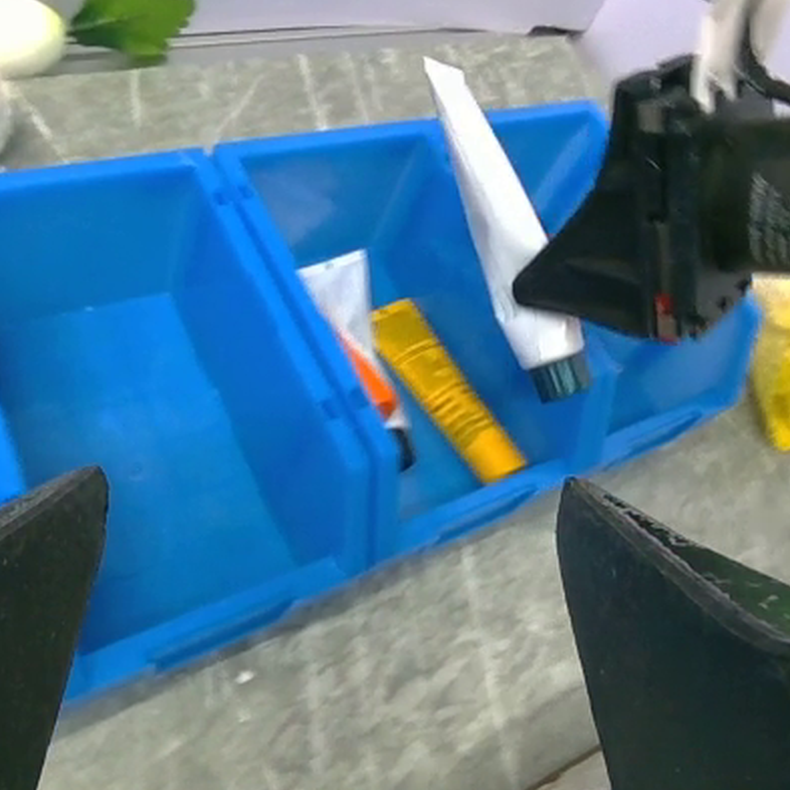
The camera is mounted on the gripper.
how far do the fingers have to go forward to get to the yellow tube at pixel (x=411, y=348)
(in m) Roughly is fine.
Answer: 0.28 m
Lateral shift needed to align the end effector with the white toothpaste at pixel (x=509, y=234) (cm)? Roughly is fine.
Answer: 7 cm to the right
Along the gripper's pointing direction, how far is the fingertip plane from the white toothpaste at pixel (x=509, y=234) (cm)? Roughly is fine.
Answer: 21 cm
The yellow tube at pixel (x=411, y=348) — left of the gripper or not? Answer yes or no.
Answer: no
